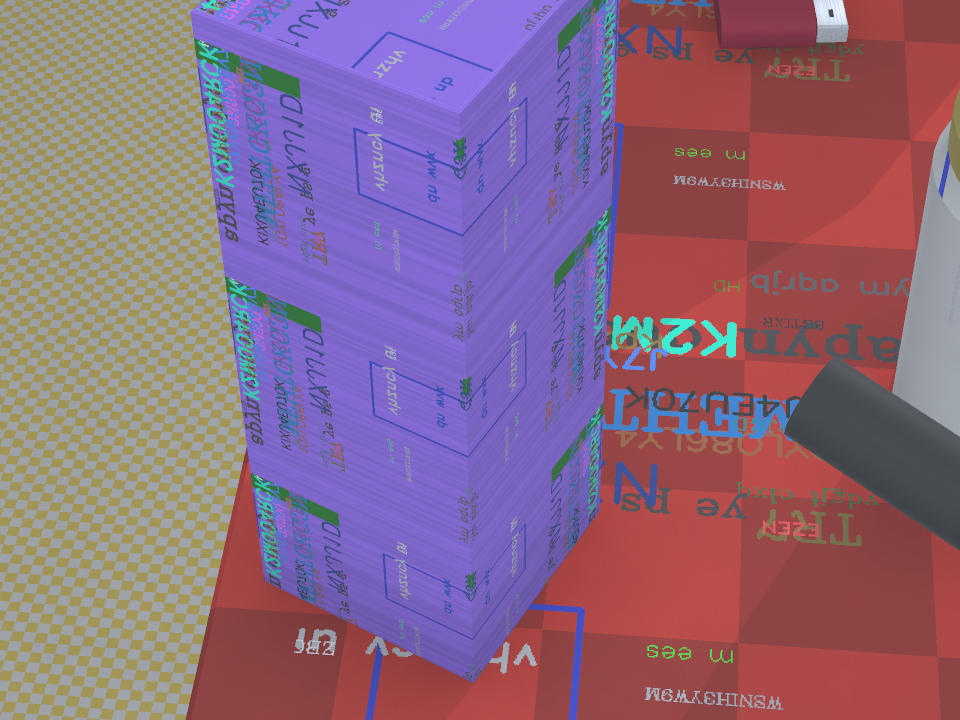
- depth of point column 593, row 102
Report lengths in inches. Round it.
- ~22 inches
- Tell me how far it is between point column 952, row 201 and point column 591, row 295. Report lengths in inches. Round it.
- ~4 inches
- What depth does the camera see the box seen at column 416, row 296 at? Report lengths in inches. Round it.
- ~21 inches
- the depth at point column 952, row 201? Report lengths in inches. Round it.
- ~24 inches
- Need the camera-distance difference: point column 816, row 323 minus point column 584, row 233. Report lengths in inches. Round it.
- ~6 inches
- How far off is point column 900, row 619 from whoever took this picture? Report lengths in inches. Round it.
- ~25 inches
